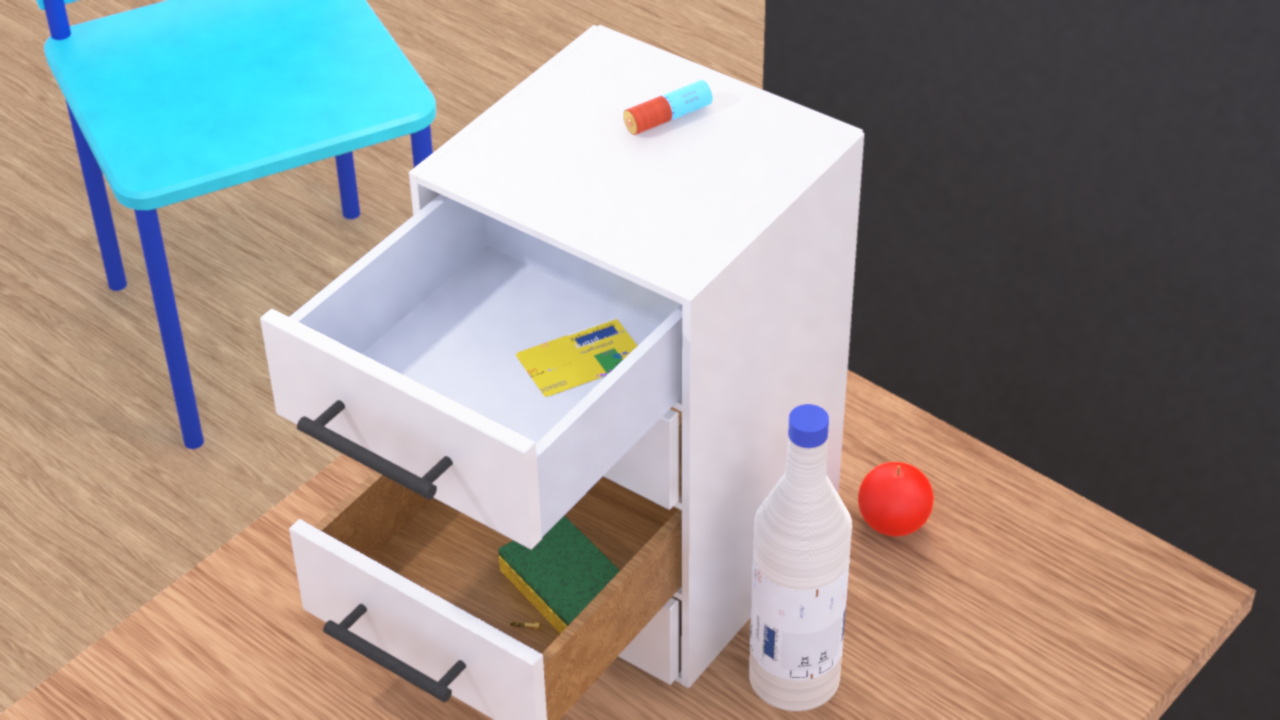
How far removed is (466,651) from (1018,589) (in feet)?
1.752

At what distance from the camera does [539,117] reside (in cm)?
171.9

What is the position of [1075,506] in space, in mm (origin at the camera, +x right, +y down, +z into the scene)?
(391, 132, 1999)

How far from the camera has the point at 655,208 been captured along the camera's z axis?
1635 millimetres

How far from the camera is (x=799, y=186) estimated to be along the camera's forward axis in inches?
65.02

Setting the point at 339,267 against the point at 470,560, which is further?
the point at 339,267

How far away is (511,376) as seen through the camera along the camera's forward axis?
165.5 centimetres

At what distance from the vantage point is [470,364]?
166.5 cm

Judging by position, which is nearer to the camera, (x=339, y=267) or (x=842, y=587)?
(x=842, y=587)

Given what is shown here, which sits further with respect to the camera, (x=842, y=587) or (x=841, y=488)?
(x=841, y=488)

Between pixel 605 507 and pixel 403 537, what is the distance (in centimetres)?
16.8

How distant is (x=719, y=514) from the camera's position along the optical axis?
1.758 m

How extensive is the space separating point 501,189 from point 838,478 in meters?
0.469

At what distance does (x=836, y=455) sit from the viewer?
75.84 inches

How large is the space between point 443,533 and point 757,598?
265 millimetres

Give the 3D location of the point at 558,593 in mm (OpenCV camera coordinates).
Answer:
(-64, 183, 1744)

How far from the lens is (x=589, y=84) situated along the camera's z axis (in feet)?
5.740
